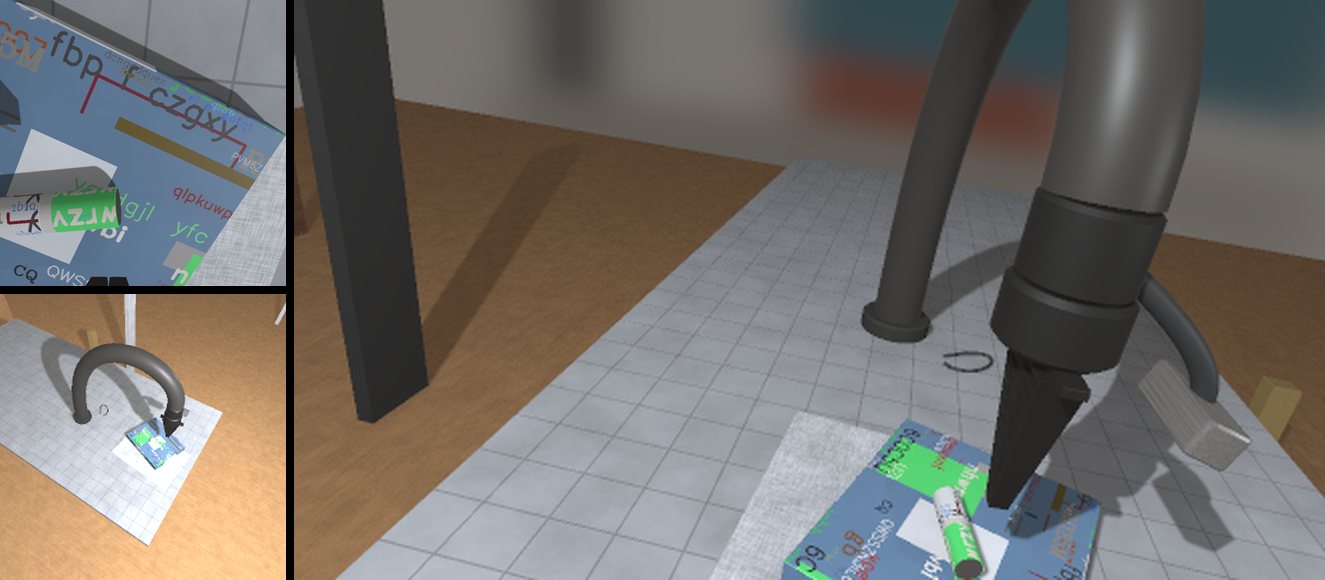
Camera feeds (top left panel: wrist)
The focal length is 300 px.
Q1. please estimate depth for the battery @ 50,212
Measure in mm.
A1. 148 millimeters

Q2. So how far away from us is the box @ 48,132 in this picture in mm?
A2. 156 millimeters

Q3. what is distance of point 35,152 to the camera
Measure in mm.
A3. 159 millimeters

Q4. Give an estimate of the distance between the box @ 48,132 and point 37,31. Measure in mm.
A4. 49 millimeters

